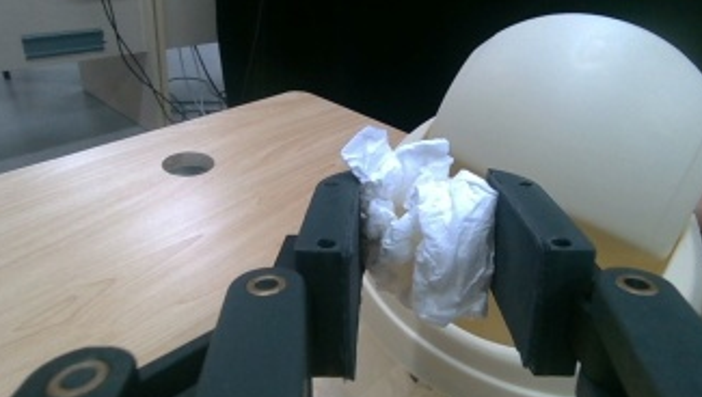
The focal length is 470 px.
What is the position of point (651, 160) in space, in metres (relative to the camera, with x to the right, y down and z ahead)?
(0.089, -0.011, 0.133)

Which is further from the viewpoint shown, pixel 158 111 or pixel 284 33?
pixel 158 111

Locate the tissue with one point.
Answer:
(426, 225)

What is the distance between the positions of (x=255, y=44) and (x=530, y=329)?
5.252 ft

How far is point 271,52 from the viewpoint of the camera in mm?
1551

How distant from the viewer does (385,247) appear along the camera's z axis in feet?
0.31

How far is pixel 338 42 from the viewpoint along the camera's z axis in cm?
140.1

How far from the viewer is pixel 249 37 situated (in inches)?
60.82

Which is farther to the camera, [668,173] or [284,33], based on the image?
[284,33]

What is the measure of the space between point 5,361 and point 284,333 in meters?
0.30

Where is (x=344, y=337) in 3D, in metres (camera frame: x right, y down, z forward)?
(-0.001, 0.023, 0.077)

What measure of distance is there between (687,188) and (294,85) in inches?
60.11

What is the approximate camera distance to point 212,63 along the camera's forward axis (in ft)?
6.42

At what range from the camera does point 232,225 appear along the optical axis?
16.15 inches

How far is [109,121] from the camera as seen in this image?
1.86 m

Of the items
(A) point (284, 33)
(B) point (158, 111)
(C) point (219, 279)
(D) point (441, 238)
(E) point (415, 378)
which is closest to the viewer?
(D) point (441, 238)

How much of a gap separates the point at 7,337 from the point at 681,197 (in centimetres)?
35.4

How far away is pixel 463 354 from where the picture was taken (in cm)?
14.0
